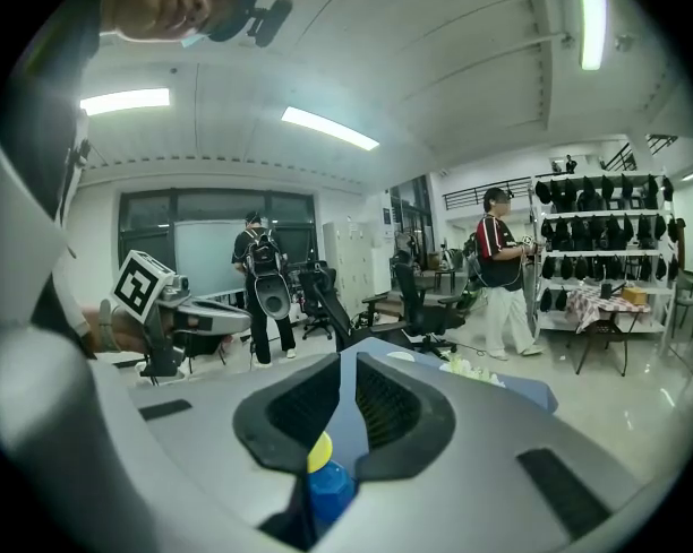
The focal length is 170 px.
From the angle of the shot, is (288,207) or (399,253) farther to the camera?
(288,207)

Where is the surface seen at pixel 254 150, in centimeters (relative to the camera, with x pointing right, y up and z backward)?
(-140.2, 188.2, -203.2)

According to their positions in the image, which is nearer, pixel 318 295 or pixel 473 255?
pixel 318 295

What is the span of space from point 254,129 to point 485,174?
244.38 inches

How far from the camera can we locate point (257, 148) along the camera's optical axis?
200.5 cm

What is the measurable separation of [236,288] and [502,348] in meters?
3.771

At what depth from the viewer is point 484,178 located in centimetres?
403.0

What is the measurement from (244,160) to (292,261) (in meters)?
2.020

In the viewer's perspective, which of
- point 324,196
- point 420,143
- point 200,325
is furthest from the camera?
point 324,196

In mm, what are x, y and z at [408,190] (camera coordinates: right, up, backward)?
(2062, 2882, -5134)

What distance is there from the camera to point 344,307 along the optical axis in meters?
3.168

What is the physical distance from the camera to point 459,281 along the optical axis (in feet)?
11.523

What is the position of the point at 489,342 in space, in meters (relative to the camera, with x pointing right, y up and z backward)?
(1.419, -0.665, -1.337)

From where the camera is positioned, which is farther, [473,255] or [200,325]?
[473,255]

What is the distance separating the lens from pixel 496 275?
3.835ft

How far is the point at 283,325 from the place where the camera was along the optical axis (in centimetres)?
202.8

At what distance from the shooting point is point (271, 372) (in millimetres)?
74

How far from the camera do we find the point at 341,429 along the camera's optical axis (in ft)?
1.060

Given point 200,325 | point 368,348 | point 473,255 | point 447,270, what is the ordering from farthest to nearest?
point 447,270 → point 473,255 → point 368,348 → point 200,325

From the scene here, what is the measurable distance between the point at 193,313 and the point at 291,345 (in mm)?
2142

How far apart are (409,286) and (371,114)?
6.791ft

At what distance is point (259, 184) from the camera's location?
2721 millimetres

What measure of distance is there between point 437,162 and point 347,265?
255.2cm
